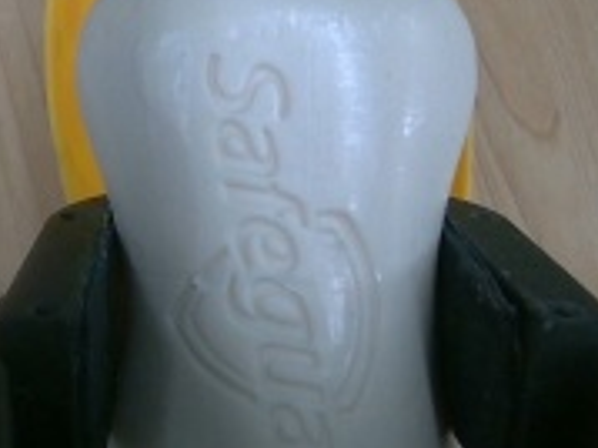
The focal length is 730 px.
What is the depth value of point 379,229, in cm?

about 8.3 centimetres

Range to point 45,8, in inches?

about 6.8 inches

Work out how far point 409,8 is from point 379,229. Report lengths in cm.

about 2.5 centimetres

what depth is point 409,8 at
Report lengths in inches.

about 3.3 inches

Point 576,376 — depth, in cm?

about 7.4 centimetres

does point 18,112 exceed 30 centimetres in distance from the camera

nope

